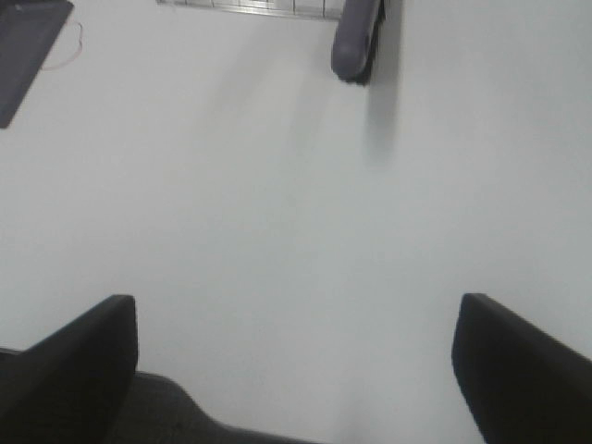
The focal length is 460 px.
| d(the surface at [44, 289], the surface at [425, 121]) | 397 mm. |
| the surface at [357, 156]–the surface at [588, 287] distance | 231 mm. |
| the surface at [44, 289] distance to camera | 390 mm. |
| the surface at [419, 369] observed depth | 352 mm. |
| 3D dist the surface at [466, 56] to the surface at [419, 369] | 378 mm. |
| depth of the surface at [588, 287] | 390 mm. |
| camera depth of the surface at [466, 56] | 553 mm. |
| depth at the surface at [425, 121] | 496 mm. |
